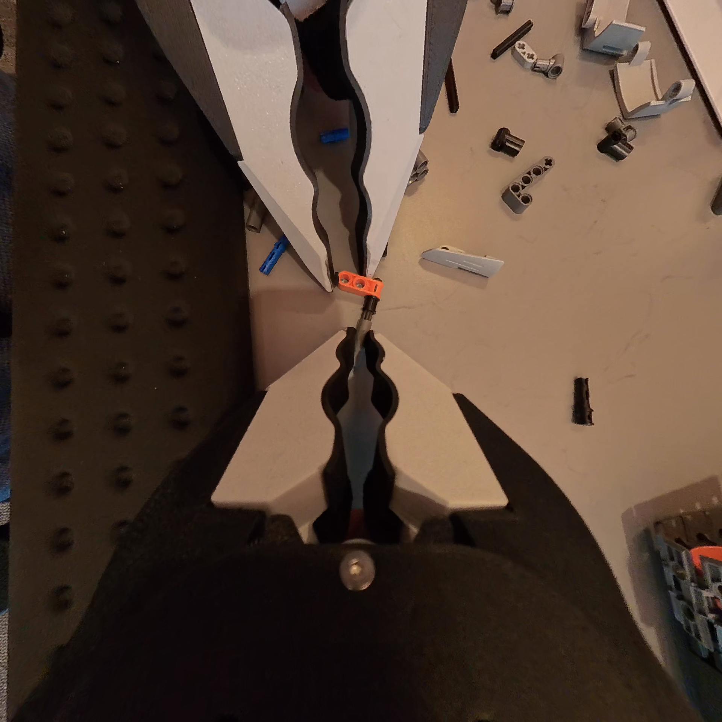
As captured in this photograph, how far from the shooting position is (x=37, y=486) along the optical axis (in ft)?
0.400

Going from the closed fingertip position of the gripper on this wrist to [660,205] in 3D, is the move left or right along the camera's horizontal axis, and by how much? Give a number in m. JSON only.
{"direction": "right", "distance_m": 0.171}

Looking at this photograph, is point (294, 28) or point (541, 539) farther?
point (294, 28)

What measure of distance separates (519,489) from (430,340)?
0.328ft

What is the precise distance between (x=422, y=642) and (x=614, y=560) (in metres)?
0.169

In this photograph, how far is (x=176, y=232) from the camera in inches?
5.40

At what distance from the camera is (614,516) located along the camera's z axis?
0.498 ft

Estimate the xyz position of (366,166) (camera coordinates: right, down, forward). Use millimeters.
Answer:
(2, -72, 112)

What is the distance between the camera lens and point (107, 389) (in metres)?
0.127

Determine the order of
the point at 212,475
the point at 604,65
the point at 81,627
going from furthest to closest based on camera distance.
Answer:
the point at 604,65
the point at 212,475
the point at 81,627

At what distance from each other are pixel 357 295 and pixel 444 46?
0.308 ft

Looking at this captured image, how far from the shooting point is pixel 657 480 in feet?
0.508

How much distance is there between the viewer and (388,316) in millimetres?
159

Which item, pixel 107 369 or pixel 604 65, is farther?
pixel 604 65

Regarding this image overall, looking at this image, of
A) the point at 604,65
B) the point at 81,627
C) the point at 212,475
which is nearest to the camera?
the point at 81,627

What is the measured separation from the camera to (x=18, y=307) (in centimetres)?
12.9

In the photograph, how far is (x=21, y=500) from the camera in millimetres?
121

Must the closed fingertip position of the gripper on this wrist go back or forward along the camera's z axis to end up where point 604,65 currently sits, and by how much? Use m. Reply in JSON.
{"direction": "forward", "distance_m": 0.030}

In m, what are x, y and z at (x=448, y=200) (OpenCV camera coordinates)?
(0.048, -0.089, 0.168)

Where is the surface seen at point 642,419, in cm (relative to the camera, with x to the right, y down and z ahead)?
(14.7, 3.1, 15.8)

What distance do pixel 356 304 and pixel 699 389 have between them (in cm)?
18.9

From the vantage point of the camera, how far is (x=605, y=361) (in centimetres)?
16.1

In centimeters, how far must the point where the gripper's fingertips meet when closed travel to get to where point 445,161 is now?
10.9

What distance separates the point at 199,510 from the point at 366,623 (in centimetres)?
3.9

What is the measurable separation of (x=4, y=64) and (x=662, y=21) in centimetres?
39.0

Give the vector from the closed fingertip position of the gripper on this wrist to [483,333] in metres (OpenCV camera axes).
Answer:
(0.064, 0.000, 0.008)

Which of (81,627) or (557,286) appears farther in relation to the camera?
(557,286)
